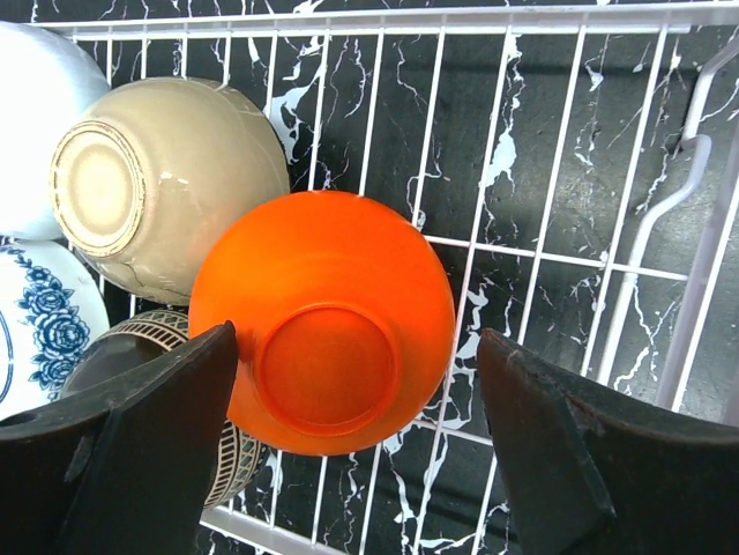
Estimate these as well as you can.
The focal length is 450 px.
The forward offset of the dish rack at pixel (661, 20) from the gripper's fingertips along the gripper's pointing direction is 8.3 cm.
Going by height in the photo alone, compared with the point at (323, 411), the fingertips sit higher.
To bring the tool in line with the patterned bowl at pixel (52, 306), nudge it left.
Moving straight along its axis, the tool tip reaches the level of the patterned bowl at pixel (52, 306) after 6.3 cm.
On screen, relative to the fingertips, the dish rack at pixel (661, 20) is higher.
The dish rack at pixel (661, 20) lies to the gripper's right.
